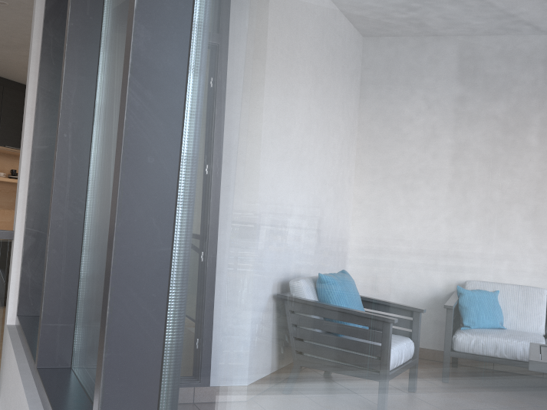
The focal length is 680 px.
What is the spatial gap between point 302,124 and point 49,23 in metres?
3.14

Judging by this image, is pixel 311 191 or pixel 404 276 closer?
pixel 404 276

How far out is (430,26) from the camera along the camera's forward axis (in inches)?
26.0

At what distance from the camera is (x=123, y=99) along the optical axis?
1397 mm

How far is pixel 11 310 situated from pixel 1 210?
18.3 ft

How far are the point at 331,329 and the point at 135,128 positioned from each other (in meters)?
0.75

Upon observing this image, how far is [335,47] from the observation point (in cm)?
84

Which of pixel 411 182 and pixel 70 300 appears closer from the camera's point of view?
pixel 411 182

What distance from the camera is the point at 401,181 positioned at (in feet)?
2.23

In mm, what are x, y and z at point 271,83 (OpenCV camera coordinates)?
(-2, -180, 1011)

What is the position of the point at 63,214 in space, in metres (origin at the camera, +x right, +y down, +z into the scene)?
(-0.78, 0.03, 2.51)

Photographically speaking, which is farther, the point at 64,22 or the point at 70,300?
the point at 64,22

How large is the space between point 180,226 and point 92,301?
1.00 m

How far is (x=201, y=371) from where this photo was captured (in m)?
1.18

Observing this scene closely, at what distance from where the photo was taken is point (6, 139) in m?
7.99

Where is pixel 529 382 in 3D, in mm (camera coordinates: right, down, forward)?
(190, 132, 503)

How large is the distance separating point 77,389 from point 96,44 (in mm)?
1254

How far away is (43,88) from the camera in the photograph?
12.0 feet

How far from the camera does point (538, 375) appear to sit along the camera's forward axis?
0.50 metres

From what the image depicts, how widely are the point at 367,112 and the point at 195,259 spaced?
61 centimetres

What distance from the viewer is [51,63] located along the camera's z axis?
3.67 m

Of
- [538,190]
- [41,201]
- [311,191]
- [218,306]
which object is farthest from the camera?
[41,201]

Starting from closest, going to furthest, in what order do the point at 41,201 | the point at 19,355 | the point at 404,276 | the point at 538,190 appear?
1. the point at 538,190
2. the point at 404,276
3. the point at 19,355
4. the point at 41,201
